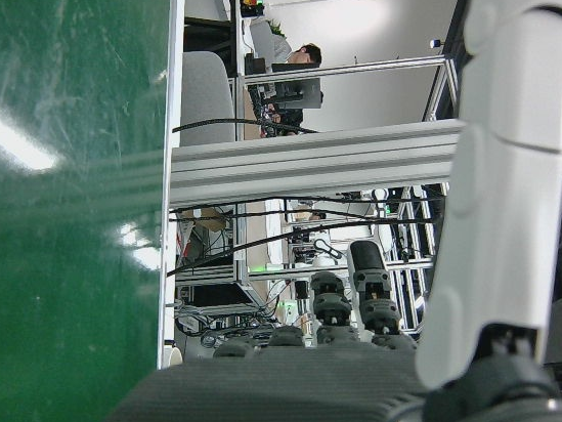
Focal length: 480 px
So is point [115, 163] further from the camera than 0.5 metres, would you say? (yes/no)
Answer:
No
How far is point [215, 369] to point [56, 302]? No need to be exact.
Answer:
0.11 metres
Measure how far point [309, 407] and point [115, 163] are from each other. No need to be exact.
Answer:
0.19 metres
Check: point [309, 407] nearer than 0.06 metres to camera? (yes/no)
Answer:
No
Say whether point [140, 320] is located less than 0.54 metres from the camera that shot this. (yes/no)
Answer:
Yes
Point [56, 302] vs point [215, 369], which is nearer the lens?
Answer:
Point [215, 369]
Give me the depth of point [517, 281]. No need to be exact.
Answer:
0.06 metres
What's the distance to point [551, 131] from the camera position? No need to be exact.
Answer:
0.07 metres
